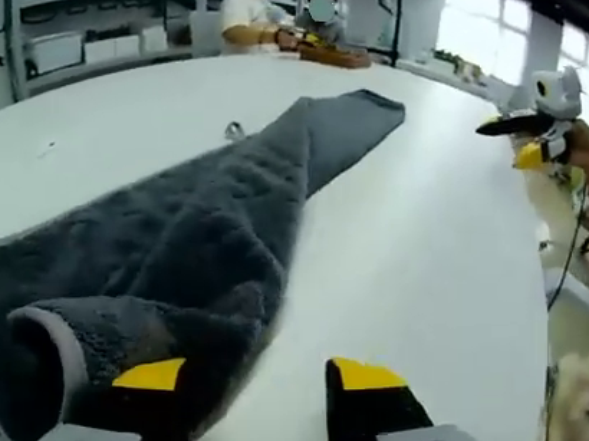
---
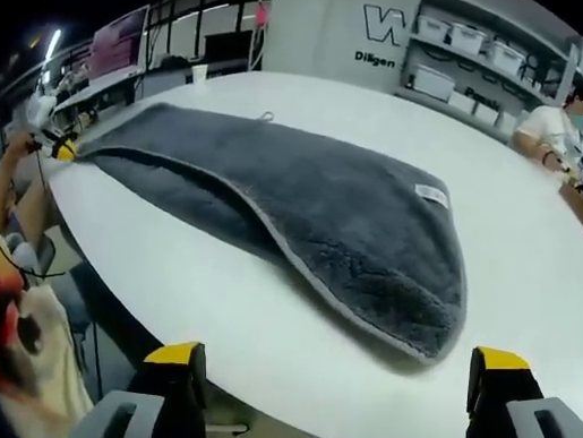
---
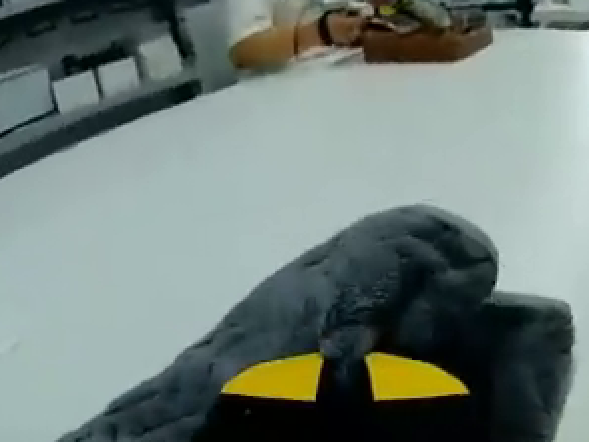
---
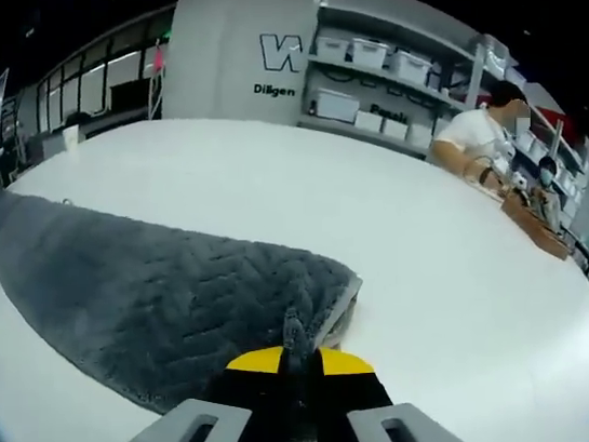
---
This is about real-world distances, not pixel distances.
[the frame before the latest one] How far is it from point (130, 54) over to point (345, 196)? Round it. 2.54 metres
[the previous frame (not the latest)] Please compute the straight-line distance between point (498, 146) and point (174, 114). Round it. 0.69 metres
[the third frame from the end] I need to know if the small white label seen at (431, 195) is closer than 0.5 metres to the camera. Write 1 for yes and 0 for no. 1
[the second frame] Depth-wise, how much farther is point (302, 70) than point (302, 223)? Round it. 2.29 metres
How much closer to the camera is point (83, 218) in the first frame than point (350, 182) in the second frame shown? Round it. 0.08 metres
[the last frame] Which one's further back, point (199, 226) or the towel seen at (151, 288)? Point (199, 226)
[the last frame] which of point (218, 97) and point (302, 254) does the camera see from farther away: Point (218, 97)
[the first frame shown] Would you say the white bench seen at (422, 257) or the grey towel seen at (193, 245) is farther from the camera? The white bench
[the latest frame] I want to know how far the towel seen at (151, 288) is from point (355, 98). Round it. 2.23 metres
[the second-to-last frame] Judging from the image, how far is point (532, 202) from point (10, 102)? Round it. 2.15 metres
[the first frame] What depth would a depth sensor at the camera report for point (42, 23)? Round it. 1.37 metres
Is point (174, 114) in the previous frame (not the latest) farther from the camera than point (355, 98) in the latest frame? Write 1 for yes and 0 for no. 0
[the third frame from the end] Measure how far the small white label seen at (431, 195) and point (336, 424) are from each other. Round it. 0.28 metres
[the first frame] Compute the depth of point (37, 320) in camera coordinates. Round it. 0.10 metres
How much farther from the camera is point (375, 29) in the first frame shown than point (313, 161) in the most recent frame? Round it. 3.91 metres
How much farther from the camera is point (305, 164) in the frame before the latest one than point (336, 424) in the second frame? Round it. 0.36 metres
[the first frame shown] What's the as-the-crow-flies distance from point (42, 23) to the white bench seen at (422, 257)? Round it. 2.81 metres
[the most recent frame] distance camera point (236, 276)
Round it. 0.13 metres
